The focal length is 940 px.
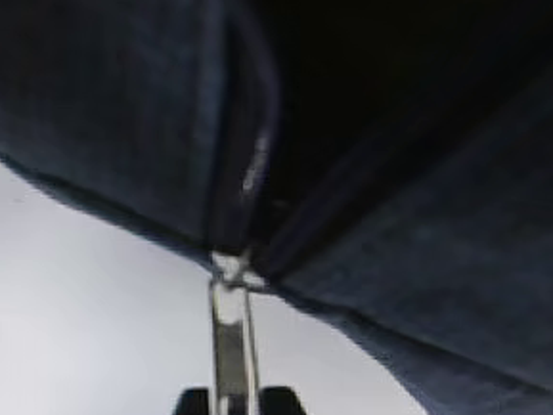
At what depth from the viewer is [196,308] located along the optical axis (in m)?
0.228

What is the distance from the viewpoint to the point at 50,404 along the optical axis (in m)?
0.226

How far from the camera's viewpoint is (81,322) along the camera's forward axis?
0.231 metres

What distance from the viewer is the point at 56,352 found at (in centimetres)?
23.0

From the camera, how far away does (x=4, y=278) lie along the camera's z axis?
23.6cm

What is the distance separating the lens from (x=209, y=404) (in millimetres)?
110

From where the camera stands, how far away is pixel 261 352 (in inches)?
8.89

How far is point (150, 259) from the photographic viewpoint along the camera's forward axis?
0.234m

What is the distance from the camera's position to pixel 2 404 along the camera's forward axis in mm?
227
